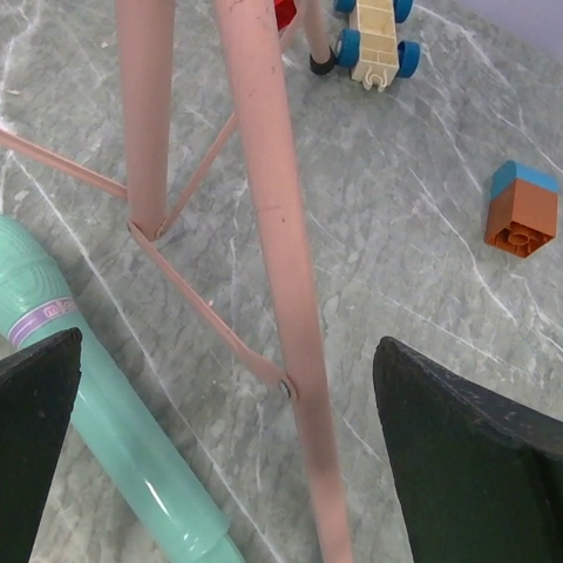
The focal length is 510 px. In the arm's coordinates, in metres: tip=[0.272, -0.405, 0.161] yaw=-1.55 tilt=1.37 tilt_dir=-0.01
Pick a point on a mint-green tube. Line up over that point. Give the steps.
Mint-green tube: at (92, 411)
Where the gripper would land: (190, 437)
Error right in the image ≈ -0.050 m
Error up in the image ≈ 0.005 m
Image right, in the arm's axes = (cos(yaw), sin(yaw)) = (cos(-1.55), sin(-1.55)) = (0.021, -1.000)
Image up, in the arm's axes = (-sin(yaw), cos(yaw)) = (1.000, 0.021)
Move = error right × image right + error up × image up = -0.050 × (0.021, -1.000) + 0.005 × (1.000, 0.021) = (0.004, 0.050) m
New position = tip + move = (0.272, -0.405) + (0.004, 0.050) = (0.276, -0.355) m
Distance to move = √(0.004² + 0.050²) = 0.050 m
Lined up to begin with (within 0.02 m)? 0.050 ≥ 0.02, so no
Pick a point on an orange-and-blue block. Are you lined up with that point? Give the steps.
Orange-and-blue block: at (522, 211)
Where the gripper would land: (190, 437)
Error right in the image ≈ 0.210 m
Error up in the image ≈ 0.148 m
Image right, in the arm's axes = (cos(yaw), sin(yaw)) = (cos(-1.55), sin(-1.55)) = (0.021, -1.000)
Image up, in the arm's axes = (-sin(yaw), cos(yaw)) = (1.000, 0.021)
Move = error right × image right + error up × image up = 0.210 × (0.021, -1.000) + 0.148 × (1.000, 0.021) = (0.152, -0.207) m
New position = tip + move = (0.272, -0.405) + (0.152, -0.207) = (0.424, -0.612) m
Distance to move = √(0.152² + (-0.207)²) = 0.257 m
Lined up (within 0.02 m)? 0.257 ≥ 0.02, so no
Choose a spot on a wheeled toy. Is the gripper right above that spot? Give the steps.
Wheeled toy: at (374, 28)
Where the gripper would land: (190, 437)
Error right in the image ≈ 0.124 m
Error up in the image ≈ 0.311 m
Image right, in the arm's axes = (cos(yaw), sin(yaw)) = (cos(-1.55), sin(-1.55)) = (0.021, -1.000)
Image up, in the arm's axes = (-sin(yaw), cos(yaw)) = (1.000, 0.021)
Move = error right × image right + error up × image up = 0.124 × (0.021, -1.000) + 0.311 × (1.000, 0.021) = (0.314, -0.117) m
New position = tip + move = (0.272, -0.405) + (0.314, -0.117) = (0.586, -0.522) m
Distance to move = √(0.314² + (-0.117)²) = 0.335 m
Lined up (within 0.02 m)? 0.335 ≥ 0.02, so no
